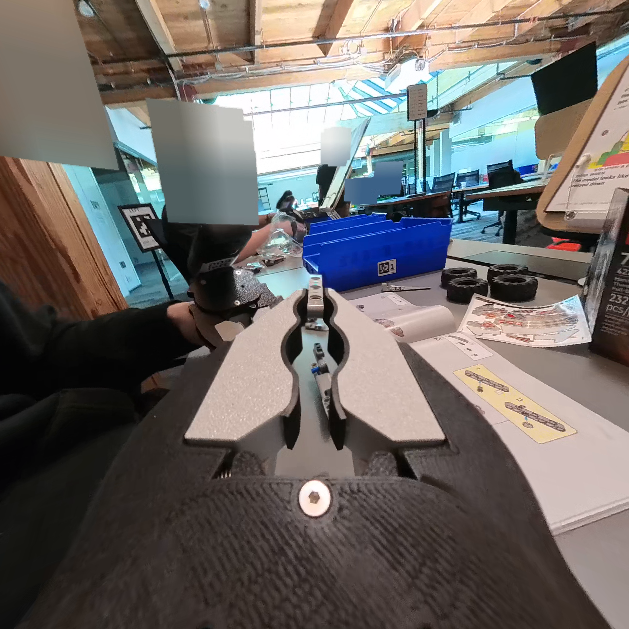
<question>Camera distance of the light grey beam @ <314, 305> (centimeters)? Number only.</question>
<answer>12.3</answer>
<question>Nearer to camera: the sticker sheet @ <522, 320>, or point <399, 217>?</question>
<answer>sticker sheet @ <522, 320></answer>
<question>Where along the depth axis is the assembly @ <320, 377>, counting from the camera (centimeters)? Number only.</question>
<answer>24.9</answer>
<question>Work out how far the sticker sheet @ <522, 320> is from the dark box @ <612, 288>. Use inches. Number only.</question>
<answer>4.2</answer>
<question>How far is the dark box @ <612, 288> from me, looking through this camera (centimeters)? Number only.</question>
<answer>22.6</answer>
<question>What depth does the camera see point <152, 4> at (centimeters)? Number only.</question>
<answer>291.5</answer>
